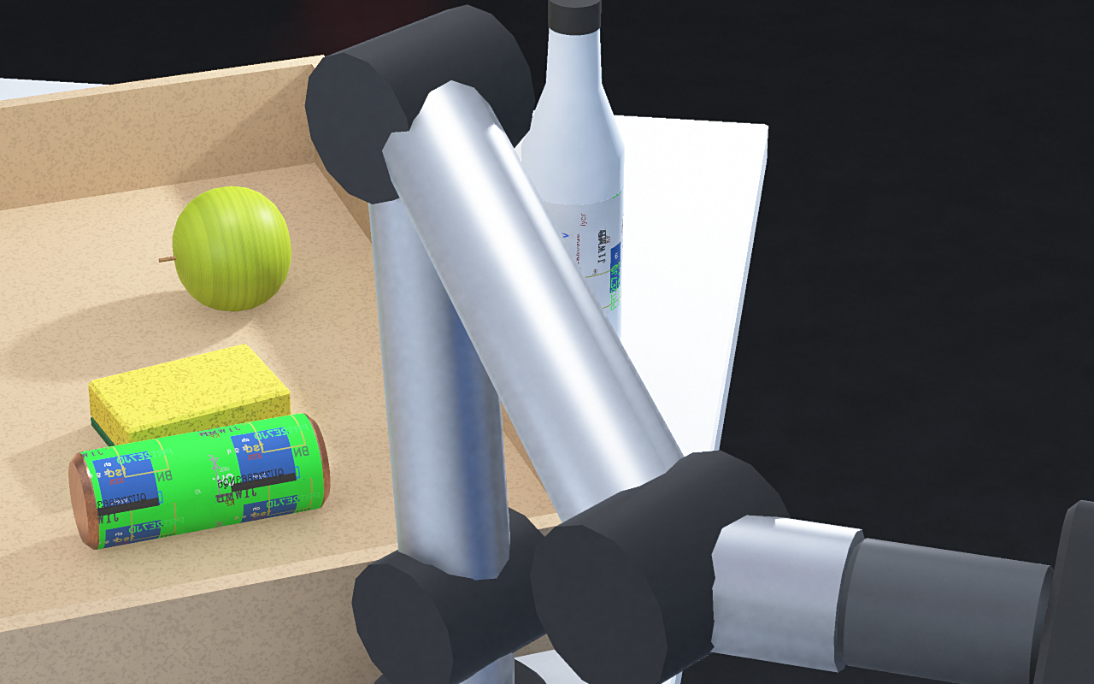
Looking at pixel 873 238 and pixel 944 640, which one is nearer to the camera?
pixel 944 640

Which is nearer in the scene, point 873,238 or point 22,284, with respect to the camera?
point 22,284

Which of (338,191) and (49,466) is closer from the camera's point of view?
(49,466)

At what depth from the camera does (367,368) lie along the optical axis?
1.93 metres

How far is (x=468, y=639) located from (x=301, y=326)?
49.7 cm

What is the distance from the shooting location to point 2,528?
1770 mm

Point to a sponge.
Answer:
(186, 397)

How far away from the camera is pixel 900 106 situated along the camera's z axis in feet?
13.48

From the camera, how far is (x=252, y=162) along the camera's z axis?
215.6cm

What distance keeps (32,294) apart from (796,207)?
6.405 ft

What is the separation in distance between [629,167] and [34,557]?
0.59 m

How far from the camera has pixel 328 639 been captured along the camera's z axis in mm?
1624

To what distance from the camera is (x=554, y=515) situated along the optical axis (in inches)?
64.95

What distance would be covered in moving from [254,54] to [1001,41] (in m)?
0.98

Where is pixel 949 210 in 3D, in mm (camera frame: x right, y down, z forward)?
(477, -155, 3851)

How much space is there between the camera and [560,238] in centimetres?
134.7

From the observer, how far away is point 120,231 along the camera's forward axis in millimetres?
2083

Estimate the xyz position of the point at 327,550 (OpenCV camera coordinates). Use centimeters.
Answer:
(-11.8, 11.2, 175.3)
